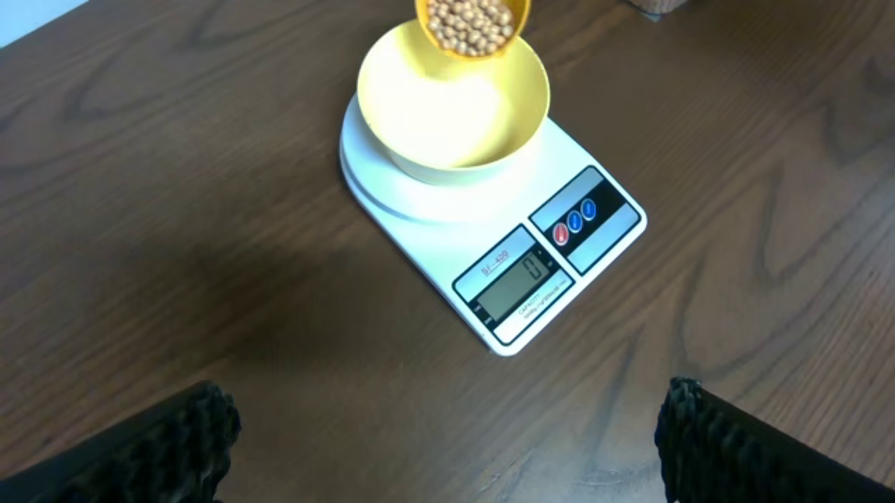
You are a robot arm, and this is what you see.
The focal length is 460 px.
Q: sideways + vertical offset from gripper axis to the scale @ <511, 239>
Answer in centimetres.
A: 4.1 cm right, 5.8 cm down
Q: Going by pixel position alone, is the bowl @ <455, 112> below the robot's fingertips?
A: no
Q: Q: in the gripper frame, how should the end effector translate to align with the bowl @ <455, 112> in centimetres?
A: 0.2 cm right, 2.0 cm up
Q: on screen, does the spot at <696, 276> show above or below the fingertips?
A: above
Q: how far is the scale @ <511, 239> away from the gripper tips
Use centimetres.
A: 22.6 cm
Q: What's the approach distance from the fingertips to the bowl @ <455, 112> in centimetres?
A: 25.8 cm
